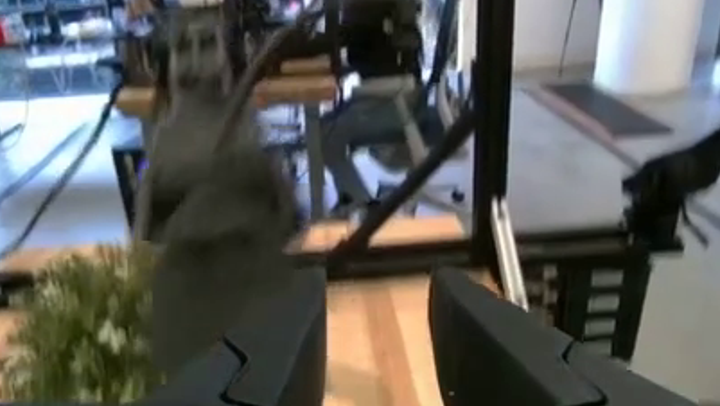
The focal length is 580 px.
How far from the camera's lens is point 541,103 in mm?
4747

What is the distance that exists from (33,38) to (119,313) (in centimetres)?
444.9

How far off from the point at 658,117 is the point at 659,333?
2557mm

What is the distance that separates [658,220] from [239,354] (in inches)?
34.91

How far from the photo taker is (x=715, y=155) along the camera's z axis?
0.749 meters

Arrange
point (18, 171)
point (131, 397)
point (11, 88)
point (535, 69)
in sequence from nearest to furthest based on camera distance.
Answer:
point (131, 397) < point (18, 171) < point (11, 88) < point (535, 69)

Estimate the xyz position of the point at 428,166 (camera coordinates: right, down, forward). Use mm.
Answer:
(92, -50, 802)

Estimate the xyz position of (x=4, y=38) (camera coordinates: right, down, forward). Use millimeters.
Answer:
(-2588, -1195, 4052)

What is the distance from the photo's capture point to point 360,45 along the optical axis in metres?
2.150

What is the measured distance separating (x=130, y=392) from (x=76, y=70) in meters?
4.399

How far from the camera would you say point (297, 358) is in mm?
70

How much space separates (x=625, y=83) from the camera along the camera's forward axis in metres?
4.670

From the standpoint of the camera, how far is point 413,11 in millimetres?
2121

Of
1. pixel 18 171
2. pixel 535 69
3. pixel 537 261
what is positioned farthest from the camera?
pixel 535 69

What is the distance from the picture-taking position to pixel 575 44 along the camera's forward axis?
16.168 feet

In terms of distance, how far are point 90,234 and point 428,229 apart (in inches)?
96.30

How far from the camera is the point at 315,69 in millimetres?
2143

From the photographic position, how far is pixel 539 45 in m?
4.911

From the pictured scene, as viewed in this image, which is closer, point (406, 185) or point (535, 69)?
point (406, 185)

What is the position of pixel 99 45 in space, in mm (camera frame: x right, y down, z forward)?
(-1907, -1149, 4129)

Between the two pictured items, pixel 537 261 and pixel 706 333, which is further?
pixel 706 333

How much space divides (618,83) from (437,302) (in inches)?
201.37

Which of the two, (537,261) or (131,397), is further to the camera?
(537,261)
